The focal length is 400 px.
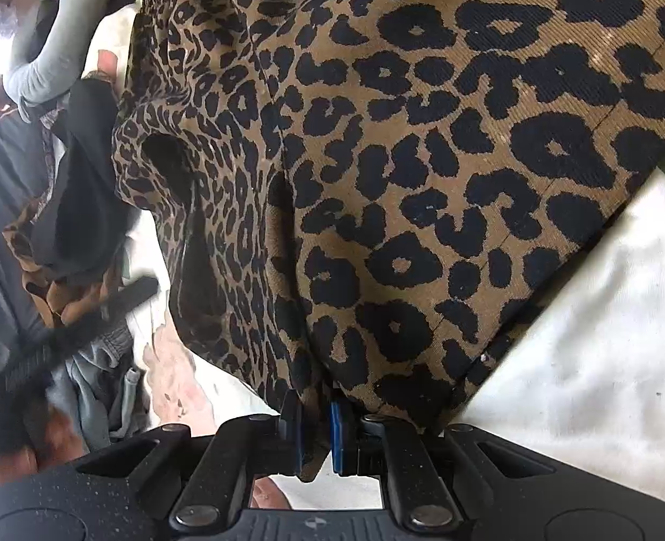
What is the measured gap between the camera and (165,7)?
1.081ft

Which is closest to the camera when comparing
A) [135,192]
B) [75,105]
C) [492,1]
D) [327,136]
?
[492,1]

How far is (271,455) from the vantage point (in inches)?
3.53

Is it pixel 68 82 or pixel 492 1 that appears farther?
pixel 68 82

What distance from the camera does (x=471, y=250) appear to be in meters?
0.144

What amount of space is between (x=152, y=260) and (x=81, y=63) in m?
0.392

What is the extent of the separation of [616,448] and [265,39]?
26.2 centimetres

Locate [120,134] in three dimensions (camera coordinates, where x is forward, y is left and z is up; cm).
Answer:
(36.9, 22.6, 15.2)

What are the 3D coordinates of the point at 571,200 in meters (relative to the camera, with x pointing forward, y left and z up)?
(0.112, -0.078, 0.024)

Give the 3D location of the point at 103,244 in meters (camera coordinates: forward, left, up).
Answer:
(0.461, 0.299, 0.040)

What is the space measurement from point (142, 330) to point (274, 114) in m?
0.405

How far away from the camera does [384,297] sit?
6.69 inches

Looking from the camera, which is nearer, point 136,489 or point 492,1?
point 136,489

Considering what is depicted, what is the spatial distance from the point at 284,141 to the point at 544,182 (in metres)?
0.131

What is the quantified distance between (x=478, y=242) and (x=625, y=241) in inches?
2.17

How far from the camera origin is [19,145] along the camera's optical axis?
1.781ft

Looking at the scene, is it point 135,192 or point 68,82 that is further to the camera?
point 68,82

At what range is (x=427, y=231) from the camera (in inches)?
6.21

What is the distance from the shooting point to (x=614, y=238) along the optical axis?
0.105 metres

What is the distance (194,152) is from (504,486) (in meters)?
0.328

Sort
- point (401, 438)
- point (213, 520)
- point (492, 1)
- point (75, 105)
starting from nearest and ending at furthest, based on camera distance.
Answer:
point (213, 520)
point (401, 438)
point (492, 1)
point (75, 105)

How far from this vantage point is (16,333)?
58.4 cm

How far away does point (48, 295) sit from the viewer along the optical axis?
1.691 ft
